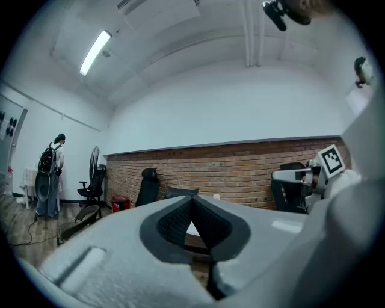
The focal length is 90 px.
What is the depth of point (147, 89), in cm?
174.3
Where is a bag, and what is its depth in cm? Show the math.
Position in the image: (180, 193)
Opposite edges: (165, 193), (198, 189)
Span in the image = sqrt((198 - 165)^2 + (193 - 189)^2) = 33 px
Physical span ≈ 30.6 cm
Depth = focal length * physical span / span in the image = 90 * 30.6 / 33 = 83.5 cm
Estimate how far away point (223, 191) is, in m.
0.945
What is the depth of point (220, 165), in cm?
102.6
